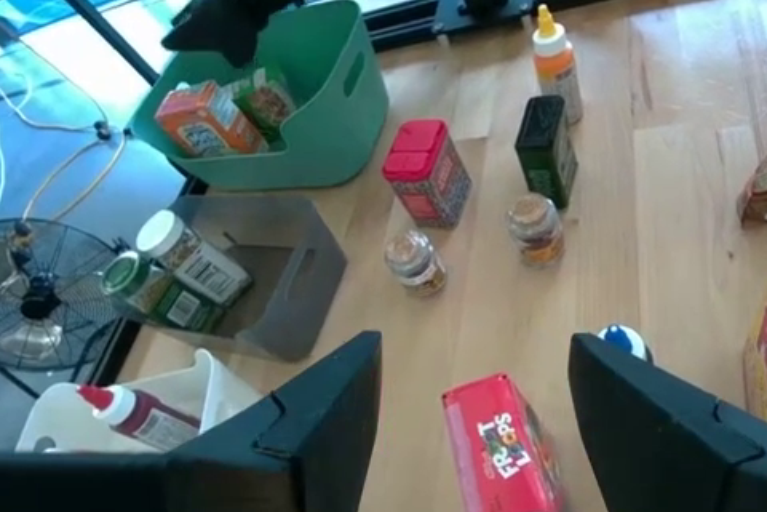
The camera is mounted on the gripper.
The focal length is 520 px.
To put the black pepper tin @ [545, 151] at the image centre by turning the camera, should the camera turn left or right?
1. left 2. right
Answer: 2
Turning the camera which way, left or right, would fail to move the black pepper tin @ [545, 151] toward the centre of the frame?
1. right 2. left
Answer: 2
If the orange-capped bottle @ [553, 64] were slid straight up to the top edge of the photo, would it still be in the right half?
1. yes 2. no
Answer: 1
